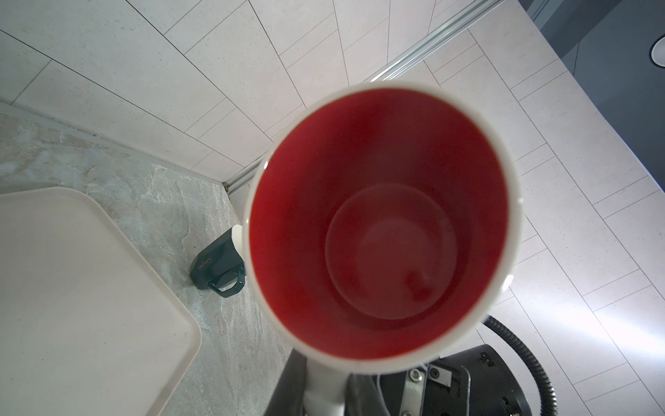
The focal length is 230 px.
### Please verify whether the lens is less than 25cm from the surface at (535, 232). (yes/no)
No

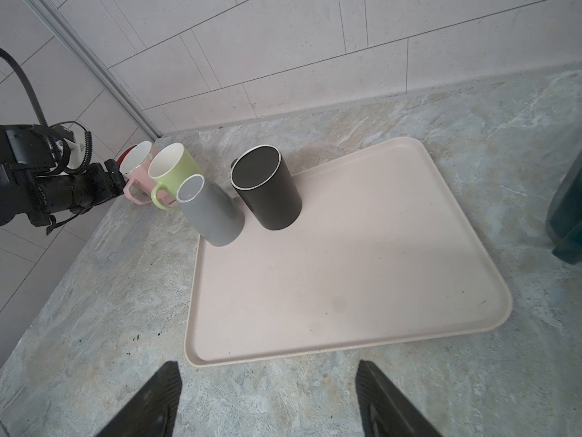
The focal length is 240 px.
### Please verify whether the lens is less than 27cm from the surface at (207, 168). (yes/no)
No

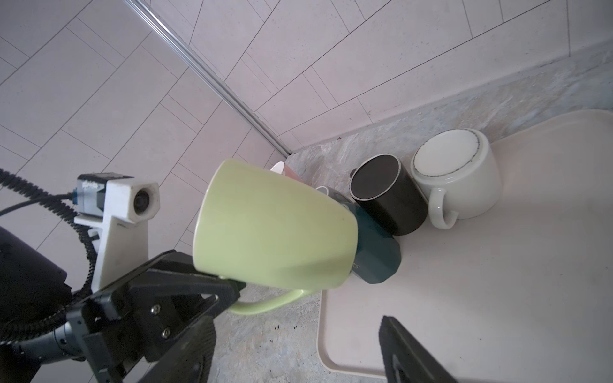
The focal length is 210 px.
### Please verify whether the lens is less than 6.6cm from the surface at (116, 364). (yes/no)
No

